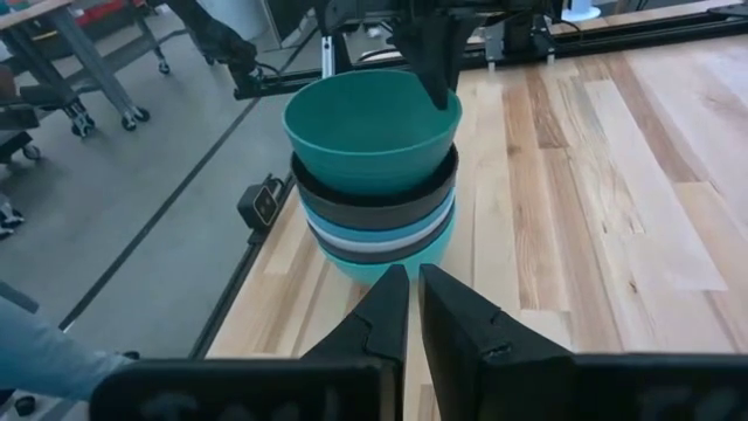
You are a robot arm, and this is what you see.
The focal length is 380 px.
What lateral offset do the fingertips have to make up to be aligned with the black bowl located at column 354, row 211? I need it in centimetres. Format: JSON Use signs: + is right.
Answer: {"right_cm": -2.7}
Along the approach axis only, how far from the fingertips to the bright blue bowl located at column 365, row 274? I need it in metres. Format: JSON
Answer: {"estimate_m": 0.205}
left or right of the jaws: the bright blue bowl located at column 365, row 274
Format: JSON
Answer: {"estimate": "left"}
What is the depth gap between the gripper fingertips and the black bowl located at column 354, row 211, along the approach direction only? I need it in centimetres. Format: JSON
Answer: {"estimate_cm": 17.7}
